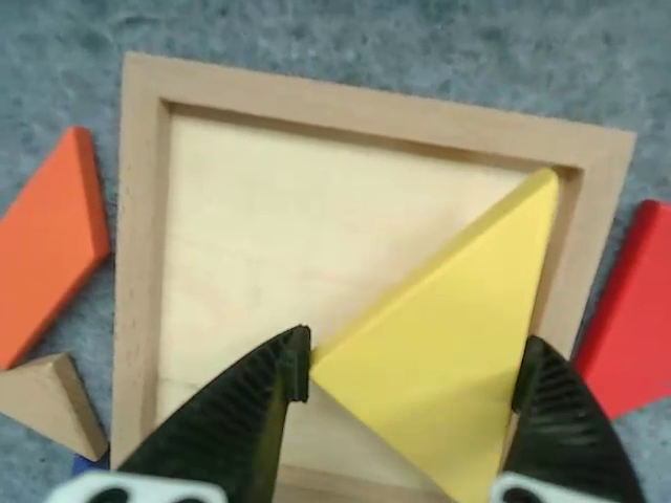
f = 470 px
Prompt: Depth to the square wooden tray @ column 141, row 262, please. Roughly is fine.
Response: about 12 cm

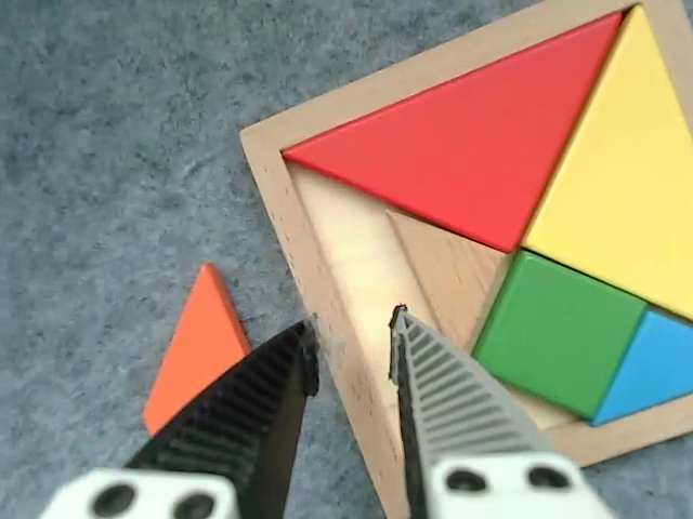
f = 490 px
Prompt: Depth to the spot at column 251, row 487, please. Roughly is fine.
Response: about 8 cm

